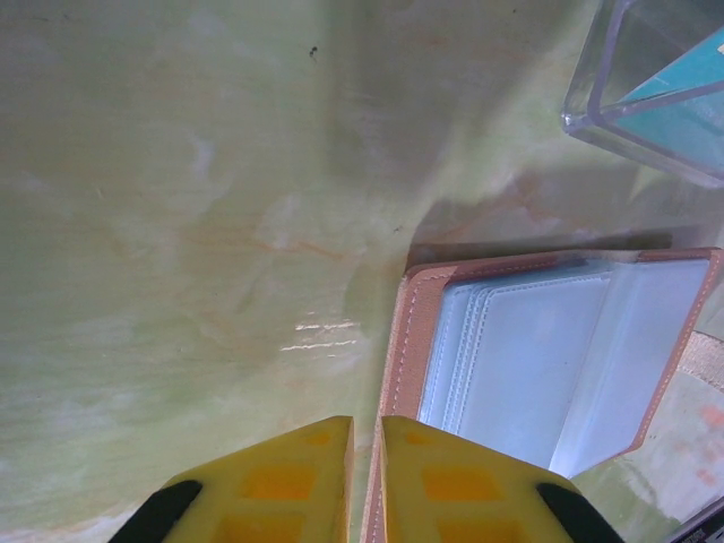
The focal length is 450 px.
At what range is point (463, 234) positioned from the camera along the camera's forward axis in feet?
0.393

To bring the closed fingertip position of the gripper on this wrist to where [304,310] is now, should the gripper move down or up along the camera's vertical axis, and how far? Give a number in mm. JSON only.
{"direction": "up", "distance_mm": 21}

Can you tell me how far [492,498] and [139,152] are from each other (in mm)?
78

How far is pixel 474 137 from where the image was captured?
0.359 ft

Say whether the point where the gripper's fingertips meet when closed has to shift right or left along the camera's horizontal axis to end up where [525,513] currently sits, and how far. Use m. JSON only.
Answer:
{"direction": "right", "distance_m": 0.020}

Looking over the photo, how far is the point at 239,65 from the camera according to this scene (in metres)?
0.078

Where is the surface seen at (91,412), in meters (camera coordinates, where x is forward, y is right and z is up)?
(0.087, -0.054, -0.028)

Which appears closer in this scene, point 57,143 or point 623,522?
point 57,143

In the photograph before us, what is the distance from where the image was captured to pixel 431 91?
0.099 metres

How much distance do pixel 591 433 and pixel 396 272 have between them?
0.123 metres

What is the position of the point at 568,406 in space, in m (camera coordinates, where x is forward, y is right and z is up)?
(0.158, 0.074, -0.049)

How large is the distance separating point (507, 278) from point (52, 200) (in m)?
0.105

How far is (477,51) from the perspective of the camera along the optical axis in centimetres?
10.1

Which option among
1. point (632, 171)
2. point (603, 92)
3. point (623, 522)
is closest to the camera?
point (603, 92)

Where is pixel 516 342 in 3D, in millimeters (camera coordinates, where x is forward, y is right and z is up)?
(129, 45, -21)

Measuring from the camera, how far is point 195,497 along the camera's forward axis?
0.060 meters

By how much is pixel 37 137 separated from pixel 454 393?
0.111 metres

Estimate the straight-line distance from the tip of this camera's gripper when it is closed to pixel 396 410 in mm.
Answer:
30

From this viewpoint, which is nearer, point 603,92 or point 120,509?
point 120,509

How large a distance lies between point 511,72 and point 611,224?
2.96 inches

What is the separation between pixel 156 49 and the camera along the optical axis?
0.071 metres

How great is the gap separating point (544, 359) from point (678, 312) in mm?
82

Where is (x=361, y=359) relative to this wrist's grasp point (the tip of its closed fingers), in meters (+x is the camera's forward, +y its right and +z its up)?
(0.023, -0.001, 0.006)

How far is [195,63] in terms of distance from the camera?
7.4 cm

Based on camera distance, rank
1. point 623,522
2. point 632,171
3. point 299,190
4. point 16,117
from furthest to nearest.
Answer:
point 623,522 → point 632,171 → point 299,190 → point 16,117

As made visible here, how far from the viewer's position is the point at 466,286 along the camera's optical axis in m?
0.115

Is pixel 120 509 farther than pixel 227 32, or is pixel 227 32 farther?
pixel 120 509
